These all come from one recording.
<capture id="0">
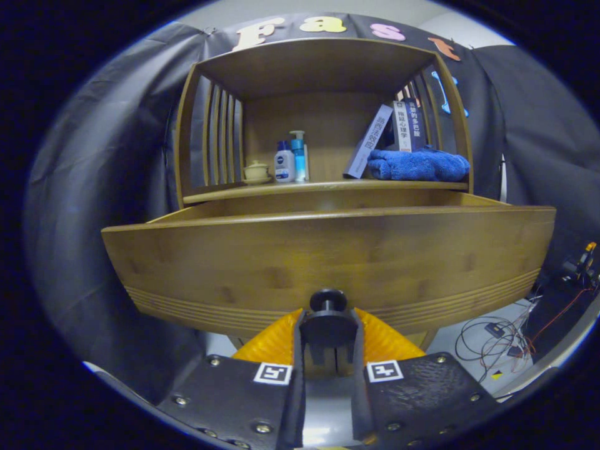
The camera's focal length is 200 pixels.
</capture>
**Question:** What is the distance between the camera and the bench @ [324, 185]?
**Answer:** The depth is 0.310 meters.

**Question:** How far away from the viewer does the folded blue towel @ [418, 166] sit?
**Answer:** The depth is 0.279 meters.

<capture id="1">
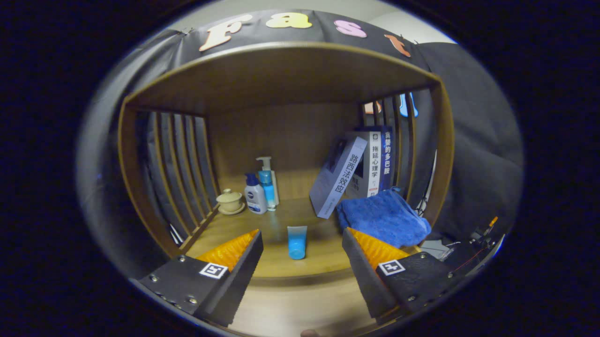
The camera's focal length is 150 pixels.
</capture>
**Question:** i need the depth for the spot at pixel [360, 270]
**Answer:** Its depth is about 0.082 meters.

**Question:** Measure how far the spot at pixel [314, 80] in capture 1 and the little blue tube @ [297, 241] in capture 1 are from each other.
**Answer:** Best guess: 0.357 meters.

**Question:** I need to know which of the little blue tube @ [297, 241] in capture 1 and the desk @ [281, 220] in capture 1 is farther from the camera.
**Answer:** The desk lies farther out.

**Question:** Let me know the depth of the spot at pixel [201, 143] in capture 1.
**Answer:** Somewhere near 0.411 meters.

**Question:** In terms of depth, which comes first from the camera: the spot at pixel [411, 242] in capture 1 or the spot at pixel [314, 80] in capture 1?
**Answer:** The spot at pixel [411, 242] in capture 1.

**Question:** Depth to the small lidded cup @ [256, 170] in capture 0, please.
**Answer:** That's 0.558 meters.

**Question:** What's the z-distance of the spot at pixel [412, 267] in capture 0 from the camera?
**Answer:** It's 0.137 meters away.

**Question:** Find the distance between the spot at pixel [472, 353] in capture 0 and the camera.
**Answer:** Roughly 0.447 meters.

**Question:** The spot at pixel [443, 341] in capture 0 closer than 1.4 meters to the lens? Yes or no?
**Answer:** yes

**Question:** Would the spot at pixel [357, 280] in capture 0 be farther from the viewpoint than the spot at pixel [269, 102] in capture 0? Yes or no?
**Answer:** no

